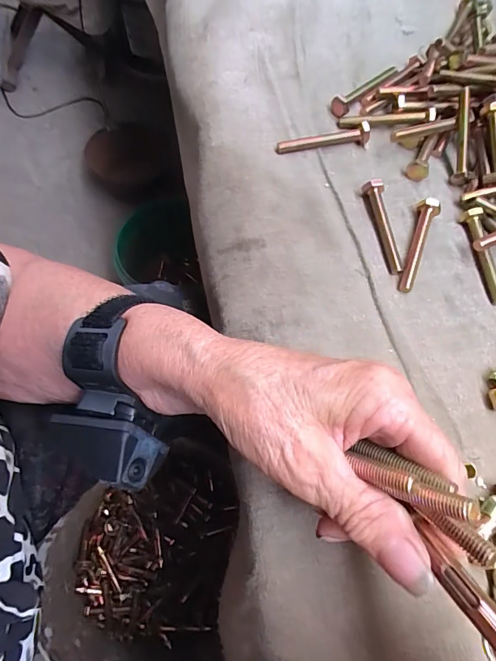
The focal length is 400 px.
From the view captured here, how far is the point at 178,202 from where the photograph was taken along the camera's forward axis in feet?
2.434

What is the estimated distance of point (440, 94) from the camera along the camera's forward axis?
280 mm

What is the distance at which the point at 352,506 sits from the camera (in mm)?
138

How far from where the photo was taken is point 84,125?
930 mm

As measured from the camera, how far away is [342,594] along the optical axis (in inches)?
6.96

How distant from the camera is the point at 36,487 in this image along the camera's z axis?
1.027 feet

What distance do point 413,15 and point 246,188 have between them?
0.770 feet

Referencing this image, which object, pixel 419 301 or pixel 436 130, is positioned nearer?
pixel 419 301

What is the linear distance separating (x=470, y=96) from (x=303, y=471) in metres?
0.287

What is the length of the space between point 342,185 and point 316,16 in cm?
17.2

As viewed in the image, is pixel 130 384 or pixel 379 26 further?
pixel 379 26

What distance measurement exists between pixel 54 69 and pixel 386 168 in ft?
3.622

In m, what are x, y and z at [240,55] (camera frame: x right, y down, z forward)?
(-0.006, -0.217, 0.312)

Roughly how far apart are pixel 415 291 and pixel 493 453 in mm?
99

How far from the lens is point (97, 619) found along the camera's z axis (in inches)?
19.24

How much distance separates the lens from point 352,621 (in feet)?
0.570

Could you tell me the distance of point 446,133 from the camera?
285 millimetres

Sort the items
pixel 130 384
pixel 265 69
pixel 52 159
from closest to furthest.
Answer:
pixel 130 384 → pixel 265 69 → pixel 52 159

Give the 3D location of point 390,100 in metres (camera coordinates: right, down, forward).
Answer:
(0.106, -0.171, 0.294)

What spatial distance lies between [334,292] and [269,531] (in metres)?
0.136

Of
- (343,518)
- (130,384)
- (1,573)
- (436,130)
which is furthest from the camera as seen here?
(436,130)

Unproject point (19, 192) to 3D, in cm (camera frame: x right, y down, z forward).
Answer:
(-51.4, -31.0, 89.1)
